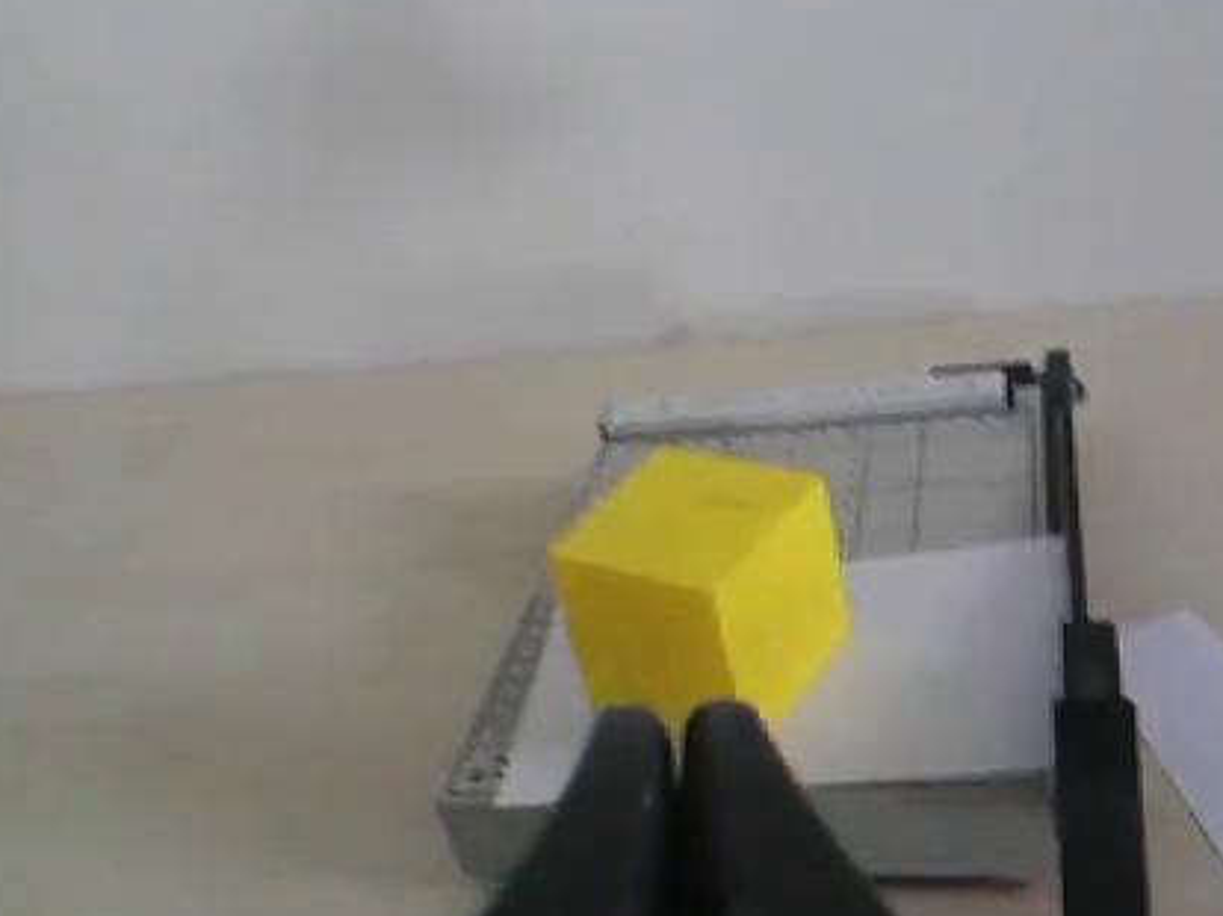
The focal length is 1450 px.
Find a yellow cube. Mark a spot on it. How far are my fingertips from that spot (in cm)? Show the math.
Where the fingertips would meet: pixel (678, 807), depth ≈ 12.0 cm
Yellow cube: pixel (698, 577), depth ≈ 39.6 cm
Ahead = object depth - fingertip depth = 39.6 - 12.0 = 27.6 cm
Right of the fingertips ≈ 0.4 cm
Down from the fingertips ≈ 1.1 cm
Straight-line distance = sqrt(ahead^2 + right^2 + down^2) = sqrt(27.6^2 + 0.4^2 + 1.1^2) = 27.6 cm
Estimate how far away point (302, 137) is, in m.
0.733
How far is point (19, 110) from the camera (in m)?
0.762
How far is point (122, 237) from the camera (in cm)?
79.1
